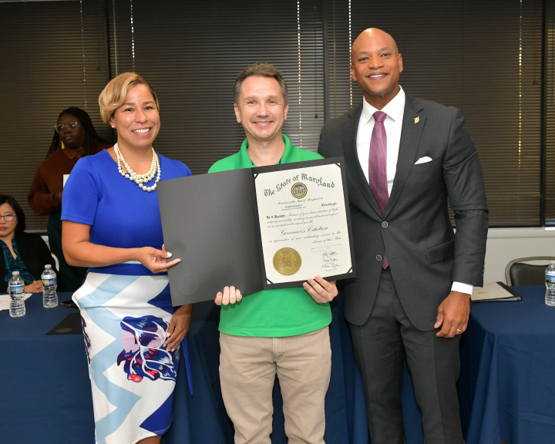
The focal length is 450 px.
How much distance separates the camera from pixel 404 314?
163 centimetres

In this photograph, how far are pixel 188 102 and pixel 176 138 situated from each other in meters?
0.37

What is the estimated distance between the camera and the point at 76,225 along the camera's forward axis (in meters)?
1.48

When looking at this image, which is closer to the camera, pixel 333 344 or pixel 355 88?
pixel 333 344

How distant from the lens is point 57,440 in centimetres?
185

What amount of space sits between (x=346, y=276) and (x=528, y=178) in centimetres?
365

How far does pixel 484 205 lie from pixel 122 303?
1311mm

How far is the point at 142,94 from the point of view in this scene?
1.55 m

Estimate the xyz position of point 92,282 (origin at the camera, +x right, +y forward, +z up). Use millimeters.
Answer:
(-641, 1540, -209)

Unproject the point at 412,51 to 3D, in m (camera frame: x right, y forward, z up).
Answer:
(1.29, 4.26, 1.63)

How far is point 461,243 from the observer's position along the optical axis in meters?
1.59

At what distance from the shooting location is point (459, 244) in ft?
5.23

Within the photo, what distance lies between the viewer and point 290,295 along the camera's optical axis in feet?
5.00

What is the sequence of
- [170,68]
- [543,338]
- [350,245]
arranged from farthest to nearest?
[170,68] > [543,338] > [350,245]

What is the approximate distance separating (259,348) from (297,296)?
22 centimetres

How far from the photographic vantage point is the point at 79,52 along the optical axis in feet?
14.2

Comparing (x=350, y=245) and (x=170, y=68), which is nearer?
(x=350, y=245)

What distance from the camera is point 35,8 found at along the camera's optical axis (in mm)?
4289

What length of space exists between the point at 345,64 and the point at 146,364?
362 cm

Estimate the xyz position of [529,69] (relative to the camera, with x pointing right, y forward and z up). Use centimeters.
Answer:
(241, 425, 145)

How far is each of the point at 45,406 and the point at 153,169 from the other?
3.64 feet

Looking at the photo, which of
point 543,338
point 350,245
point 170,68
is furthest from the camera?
point 170,68

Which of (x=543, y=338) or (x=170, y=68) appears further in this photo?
(x=170, y=68)
